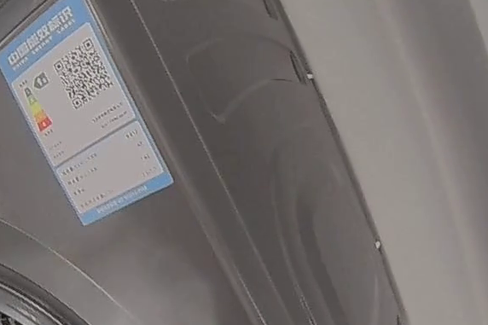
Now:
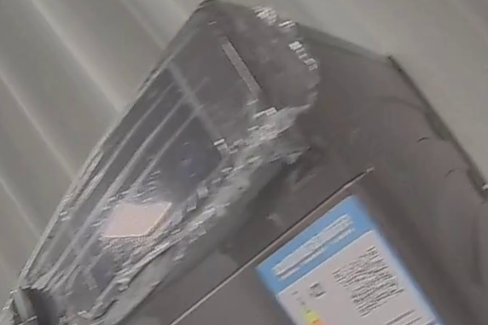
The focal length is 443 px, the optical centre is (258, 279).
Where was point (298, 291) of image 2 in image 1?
[26, 81]
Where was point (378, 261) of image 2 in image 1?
[92, 53]
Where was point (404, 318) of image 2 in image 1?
[111, 113]
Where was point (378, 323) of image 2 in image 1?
[89, 117]
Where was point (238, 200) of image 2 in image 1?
out of view
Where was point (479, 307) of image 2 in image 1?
[196, 121]
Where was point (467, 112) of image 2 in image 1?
[310, 0]
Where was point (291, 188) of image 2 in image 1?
out of view
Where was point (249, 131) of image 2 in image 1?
out of view
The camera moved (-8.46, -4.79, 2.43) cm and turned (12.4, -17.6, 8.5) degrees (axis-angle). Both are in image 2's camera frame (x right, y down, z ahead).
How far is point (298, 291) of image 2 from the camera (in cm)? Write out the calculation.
Same point in image 1: (26, 81)
Lens distortion: too large to triangulate
Depth by eye ~ 23.2 cm
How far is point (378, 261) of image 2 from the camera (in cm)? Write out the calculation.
Same point in image 1: (92, 53)
Lens distortion: too large to triangulate
Depth by eye ~ 20.5 cm
